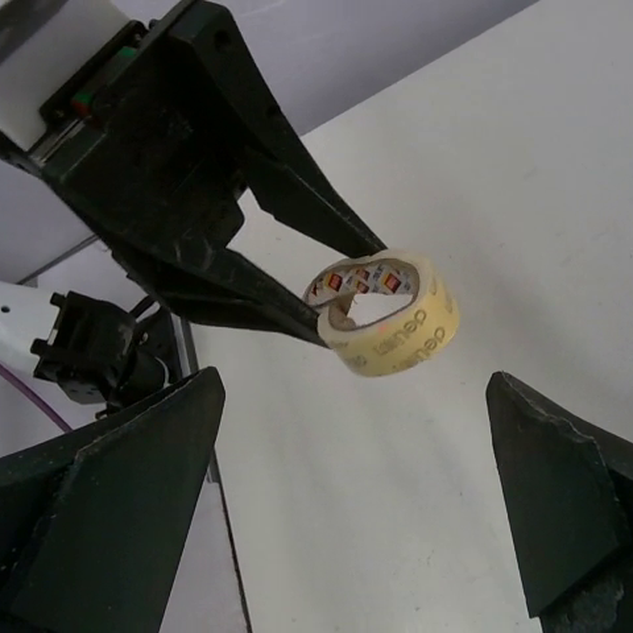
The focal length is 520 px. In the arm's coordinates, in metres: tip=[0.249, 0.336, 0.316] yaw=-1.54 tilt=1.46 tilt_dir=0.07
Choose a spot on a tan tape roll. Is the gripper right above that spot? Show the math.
Tan tape roll: at (385, 346)
Spot straight below the gripper: (492, 548)
Gap right in the picture ≈ 0.005 m, ignoring height (the point only appears left of the landing spot because of the viewpoint)
Gap up in the picture ≈ 0.019 m
Picture right, in the arm's axes = (cos(yaw), sin(yaw)) = (cos(-1.54), sin(-1.54)) = (0.031, -1.000)
Picture up, in the arm's axes = (-sin(yaw), cos(yaw)) = (1.000, 0.031)
Move = gap right × picture right + gap up × picture up = 0.005 × (0.031, -1.000) + 0.019 × (1.000, 0.031) = (0.019, -0.004) m
Goal = tip + move = (0.249, 0.336) + (0.019, -0.004) = (0.268, 0.332) m
Length of the move = √(0.019² + (-0.004)²) = 0.019 m
Lined up (within 0.02 m)? 0.019 < 0.02, so yes
